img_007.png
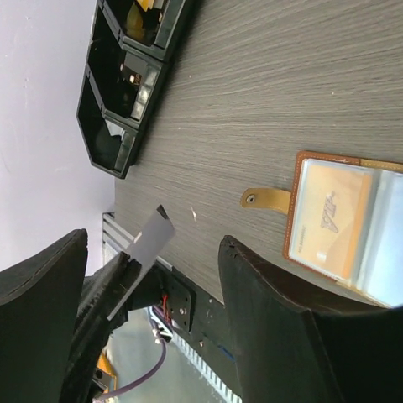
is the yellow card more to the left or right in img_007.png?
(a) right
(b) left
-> a
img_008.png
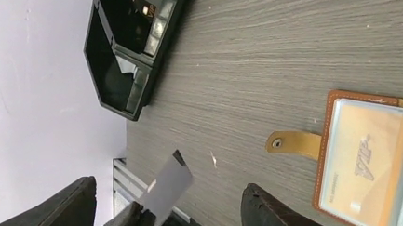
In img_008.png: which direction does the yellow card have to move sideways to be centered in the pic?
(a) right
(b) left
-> b
